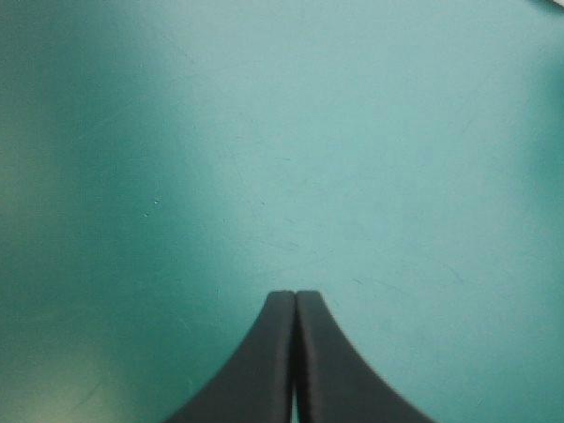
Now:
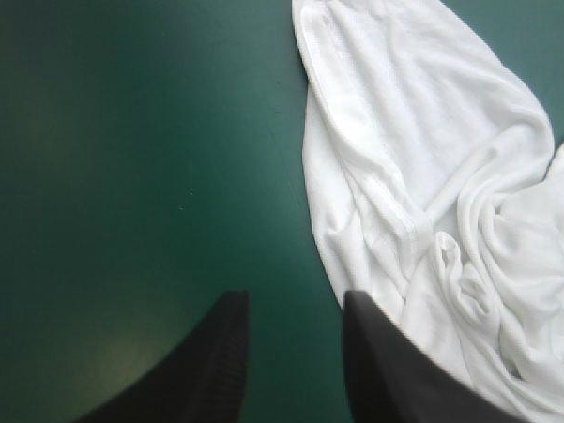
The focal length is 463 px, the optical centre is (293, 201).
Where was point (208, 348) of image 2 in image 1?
on the gripper
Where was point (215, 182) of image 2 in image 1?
[173, 190]
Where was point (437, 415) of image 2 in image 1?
on the gripper
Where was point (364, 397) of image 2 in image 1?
on the gripper
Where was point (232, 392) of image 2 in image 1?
on the gripper
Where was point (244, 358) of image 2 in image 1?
on the gripper
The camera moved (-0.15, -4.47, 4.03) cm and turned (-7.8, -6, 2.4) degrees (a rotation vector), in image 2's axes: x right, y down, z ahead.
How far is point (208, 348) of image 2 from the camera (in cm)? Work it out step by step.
In image 1: it moves with the camera, so can't triangulate
Estimated depth ≈ 8.7 cm
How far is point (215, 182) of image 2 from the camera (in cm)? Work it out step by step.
In image 1: (173, 190)
Lens distortion: small
With the camera's turn undone = (173, 190) rotated by (7.8, 6, -2.4) degrees = (221, 131)
Shift in y = 131 - 182 = -51 px
Pixels from centre = 131 - 201 = -70 px
Depth = (focal length · move down - pixels from centre · move ahead) / shift = (463 · (-4.47) - (-70) · 4.03) / (-51) = (-2069.61 - (-282.1)) / (-51) = -1787.51 / (-51) = 35.0 cm
